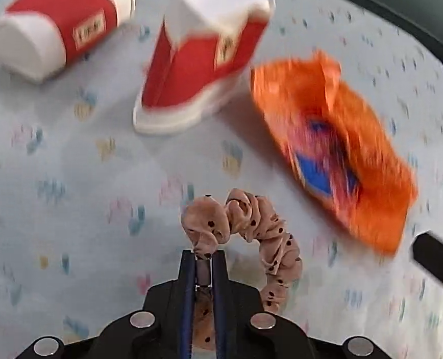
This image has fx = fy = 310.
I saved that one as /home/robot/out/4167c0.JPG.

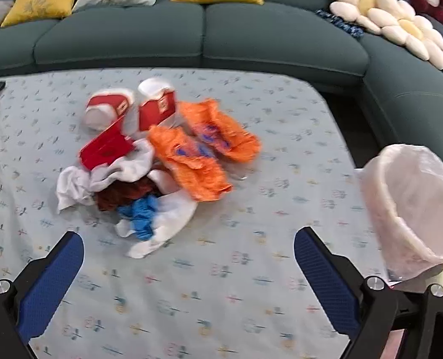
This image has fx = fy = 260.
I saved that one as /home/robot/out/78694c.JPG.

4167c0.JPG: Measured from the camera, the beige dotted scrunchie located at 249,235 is 0.142 m away.
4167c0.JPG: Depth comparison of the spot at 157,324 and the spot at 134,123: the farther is the spot at 134,123.
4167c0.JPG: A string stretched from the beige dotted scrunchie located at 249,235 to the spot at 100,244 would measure 0.077 m.
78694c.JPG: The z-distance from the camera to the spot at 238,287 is 0.285 m.
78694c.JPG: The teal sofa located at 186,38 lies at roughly 0.819 m from the camera.
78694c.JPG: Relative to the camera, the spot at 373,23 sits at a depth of 1.030 m.
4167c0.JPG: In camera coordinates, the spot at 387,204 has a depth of 0.196 m.
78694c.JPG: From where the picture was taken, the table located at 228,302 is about 0.273 m away.
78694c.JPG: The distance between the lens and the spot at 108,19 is 0.819 m.
